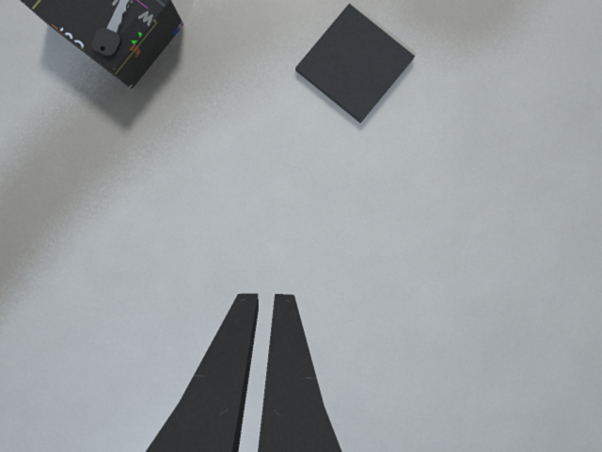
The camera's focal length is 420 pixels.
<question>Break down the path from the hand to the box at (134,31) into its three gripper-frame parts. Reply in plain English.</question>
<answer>12.6 cm to the left, 4.2 cm up and 27.4 cm forward, relative to the hand.</answer>
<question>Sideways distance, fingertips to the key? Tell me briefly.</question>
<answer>Should be 14.4 cm to the left.</answer>
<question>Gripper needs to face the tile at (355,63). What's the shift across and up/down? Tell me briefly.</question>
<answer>5.3 cm to the right and 1.4 cm up, roughly.</answer>
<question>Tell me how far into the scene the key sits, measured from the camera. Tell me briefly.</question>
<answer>About 33.5 cm from the camera.</answer>
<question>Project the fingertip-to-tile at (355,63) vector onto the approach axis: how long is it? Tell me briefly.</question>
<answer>About 29.7 cm, forward only.</answer>
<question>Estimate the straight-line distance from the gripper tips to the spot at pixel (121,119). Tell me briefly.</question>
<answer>Around 31.4 cm to the spot at pixel (121,119).</answer>
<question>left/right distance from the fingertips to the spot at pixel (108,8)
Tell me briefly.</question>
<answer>That's 14.8 cm to the left.</answer>
